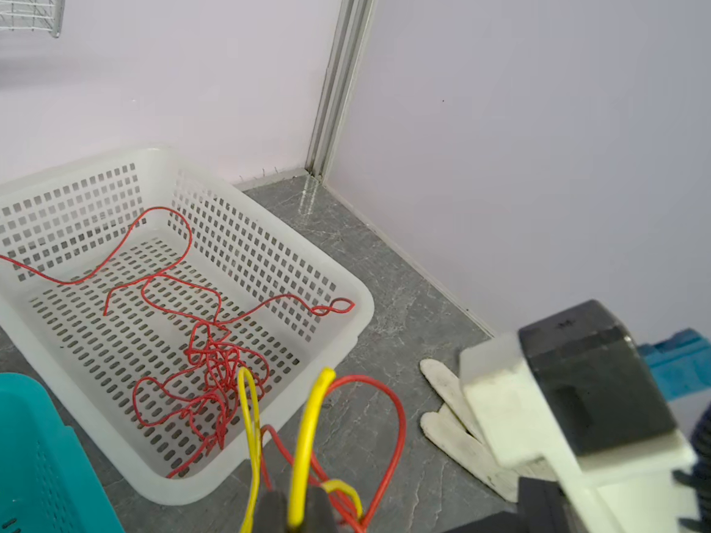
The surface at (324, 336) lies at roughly 44 centimeters from the camera.
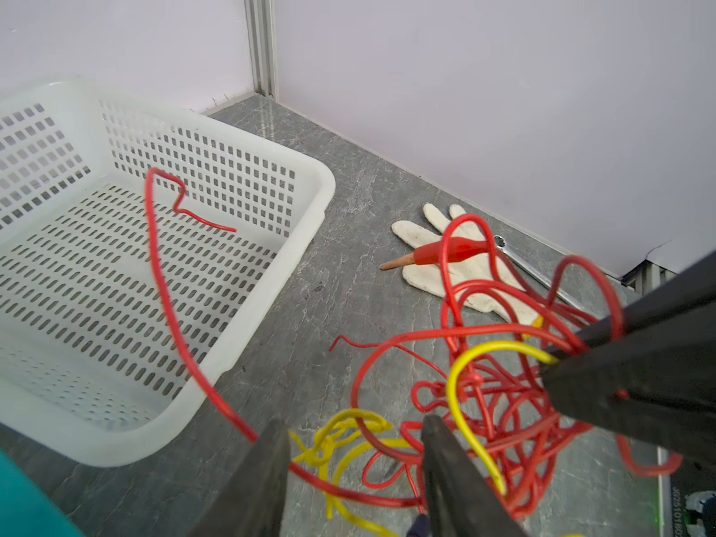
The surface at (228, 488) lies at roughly 7 centimeters from the camera.
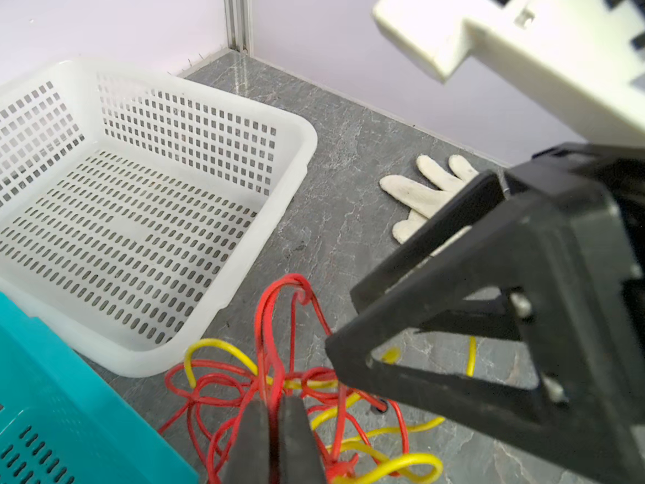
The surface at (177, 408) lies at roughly 30 centimeters from the camera.
